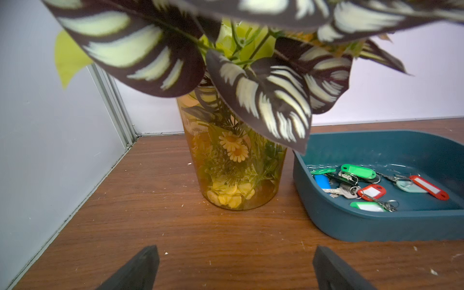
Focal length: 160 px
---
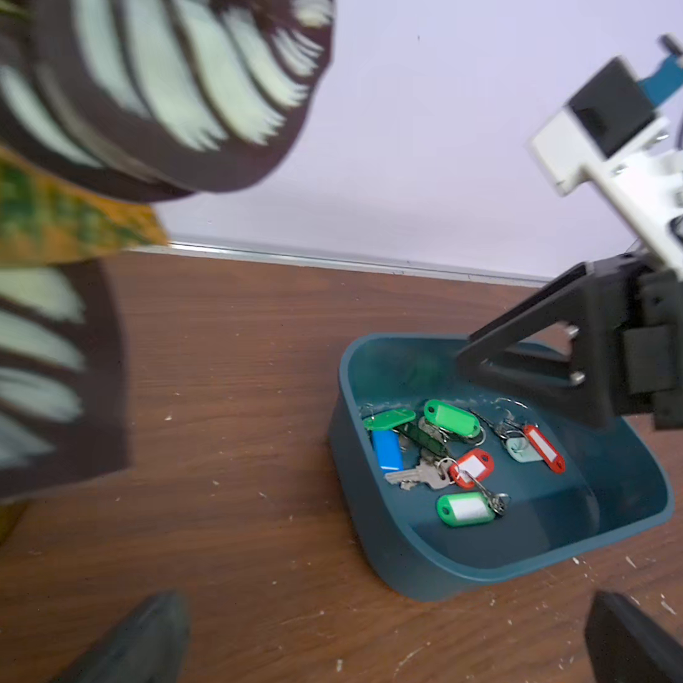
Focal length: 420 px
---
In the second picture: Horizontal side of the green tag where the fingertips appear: left
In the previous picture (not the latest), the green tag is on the right.
